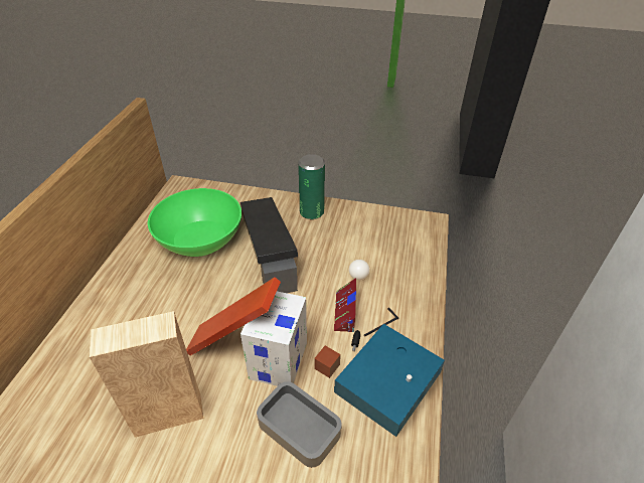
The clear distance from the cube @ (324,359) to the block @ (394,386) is 2.0cm.
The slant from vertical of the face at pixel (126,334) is 90°.
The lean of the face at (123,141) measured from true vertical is 0°.
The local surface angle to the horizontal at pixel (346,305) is 49°.
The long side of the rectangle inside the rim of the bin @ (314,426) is 9.8cm.
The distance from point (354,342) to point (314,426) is 15.2cm.
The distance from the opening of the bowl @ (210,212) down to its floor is 5.7cm.
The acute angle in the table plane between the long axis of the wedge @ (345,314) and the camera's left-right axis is 86°.
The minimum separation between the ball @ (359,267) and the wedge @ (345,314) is 1.9cm.
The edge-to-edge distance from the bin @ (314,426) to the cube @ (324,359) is 5.2cm.
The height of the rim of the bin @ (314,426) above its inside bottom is 2.3cm.
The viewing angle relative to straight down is 47°.
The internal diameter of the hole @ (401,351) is 1.5cm.
